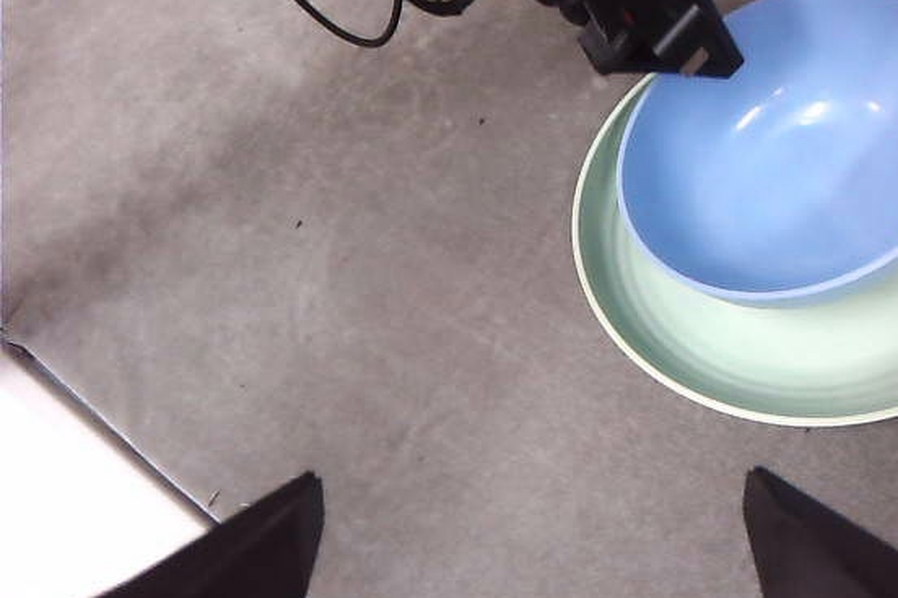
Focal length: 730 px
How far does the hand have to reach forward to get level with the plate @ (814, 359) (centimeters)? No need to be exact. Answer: 17 centimeters more.
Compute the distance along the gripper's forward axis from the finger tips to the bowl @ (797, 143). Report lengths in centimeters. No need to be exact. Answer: Looks like 23 centimeters.
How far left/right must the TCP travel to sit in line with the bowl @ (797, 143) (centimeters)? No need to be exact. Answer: From here, 12 centimeters to the right.
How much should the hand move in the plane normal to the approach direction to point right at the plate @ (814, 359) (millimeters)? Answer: Move 116 millimeters to the right and 55 millimeters down.
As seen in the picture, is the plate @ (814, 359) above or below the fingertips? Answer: The plate @ (814, 359) appears above the fingertips in the picture.
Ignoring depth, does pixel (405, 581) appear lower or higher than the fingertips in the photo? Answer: In the photo, pixel (405, 581) appears lower than the fingertips.
